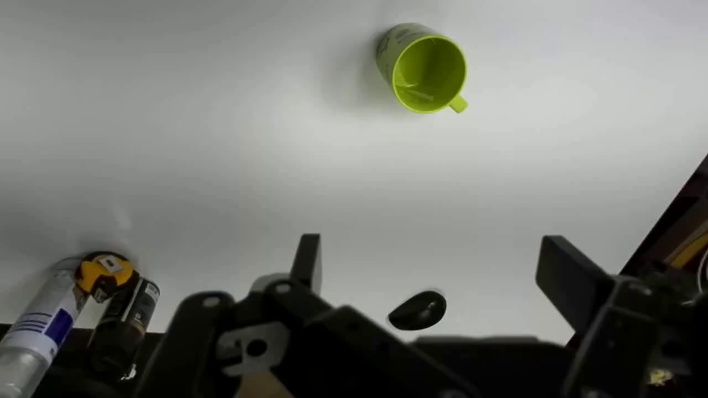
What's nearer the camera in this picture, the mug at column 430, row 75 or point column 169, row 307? the mug at column 430, row 75
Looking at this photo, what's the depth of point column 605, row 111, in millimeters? I'd estimate 614 mm.
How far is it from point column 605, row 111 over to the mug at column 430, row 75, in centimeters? That's roughly 29.3 cm.
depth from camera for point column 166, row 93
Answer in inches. 20.1 in, roughly.
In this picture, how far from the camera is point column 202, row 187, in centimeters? Point column 202, row 187 sits about 58.8 cm away.
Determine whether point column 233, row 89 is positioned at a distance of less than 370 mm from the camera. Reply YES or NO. NO
